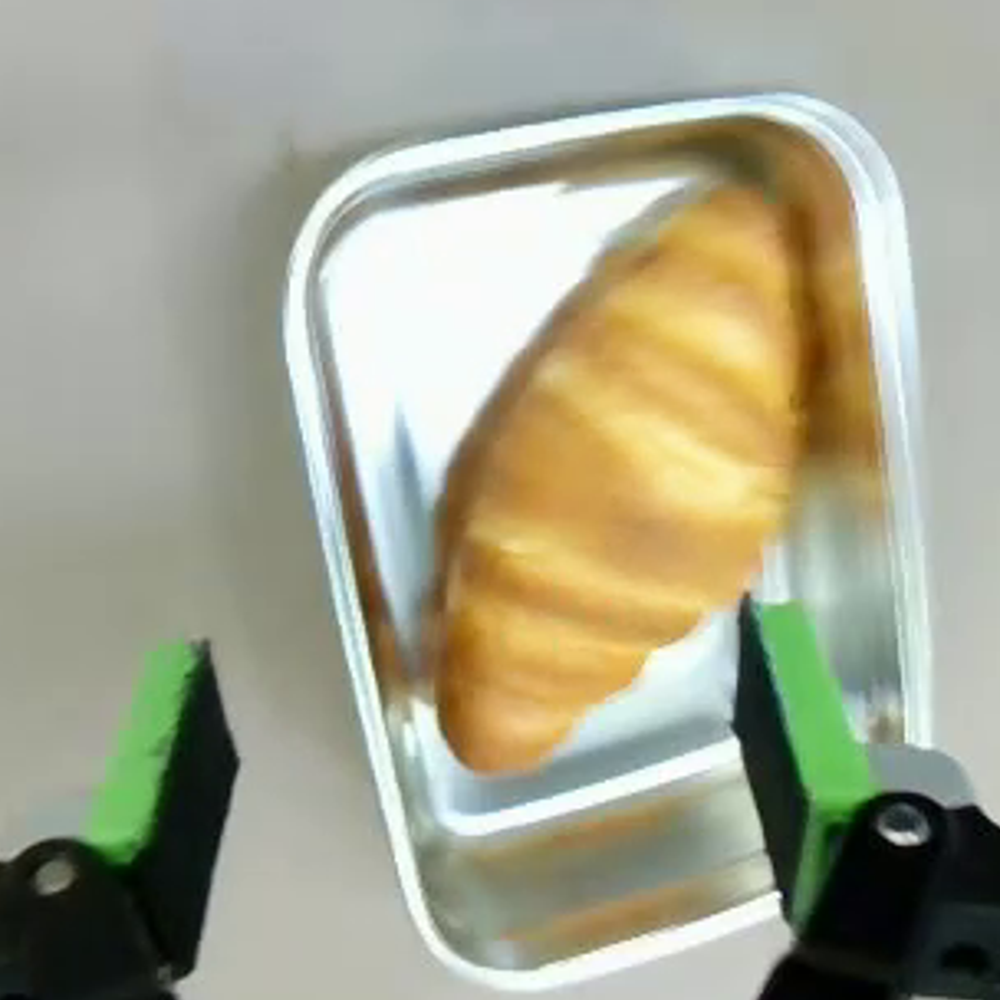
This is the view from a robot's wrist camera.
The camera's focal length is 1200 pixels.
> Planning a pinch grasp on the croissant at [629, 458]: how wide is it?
2.9 inches.
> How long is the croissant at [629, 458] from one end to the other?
5.3 inches.
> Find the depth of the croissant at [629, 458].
9.8 inches.
